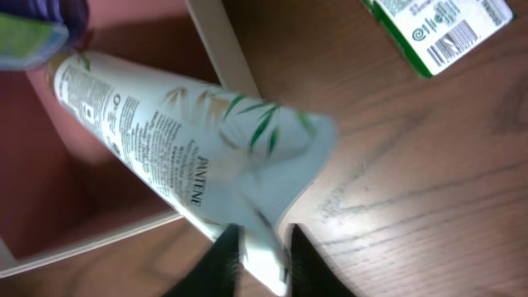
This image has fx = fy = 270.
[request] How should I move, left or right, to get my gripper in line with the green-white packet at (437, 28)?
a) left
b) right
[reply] b
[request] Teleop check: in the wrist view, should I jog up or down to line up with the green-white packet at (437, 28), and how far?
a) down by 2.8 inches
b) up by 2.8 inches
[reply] b
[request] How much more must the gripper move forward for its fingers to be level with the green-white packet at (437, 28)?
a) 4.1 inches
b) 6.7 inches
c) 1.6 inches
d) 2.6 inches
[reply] a
